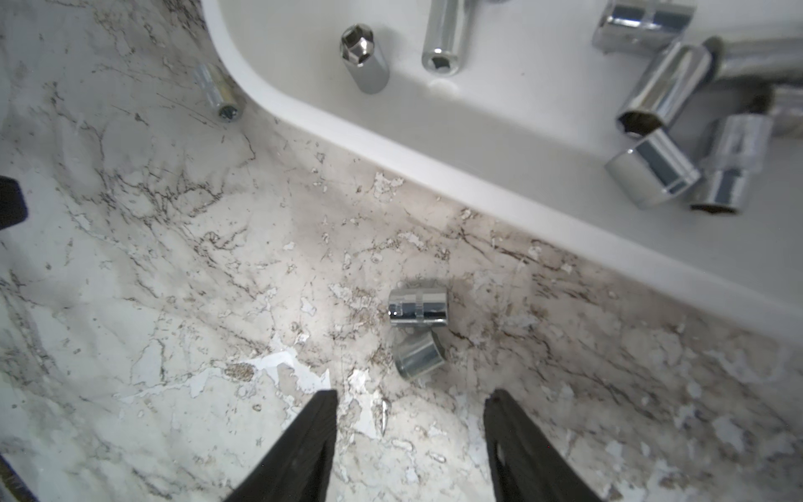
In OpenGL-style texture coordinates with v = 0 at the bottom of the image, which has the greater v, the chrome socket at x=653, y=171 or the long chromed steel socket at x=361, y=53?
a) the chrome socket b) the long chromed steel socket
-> b) the long chromed steel socket
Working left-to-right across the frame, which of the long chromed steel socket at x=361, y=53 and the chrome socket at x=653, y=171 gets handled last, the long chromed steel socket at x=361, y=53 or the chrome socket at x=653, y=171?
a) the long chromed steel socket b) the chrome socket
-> b) the chrome socket
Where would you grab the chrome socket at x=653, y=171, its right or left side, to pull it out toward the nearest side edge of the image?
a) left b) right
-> b) right
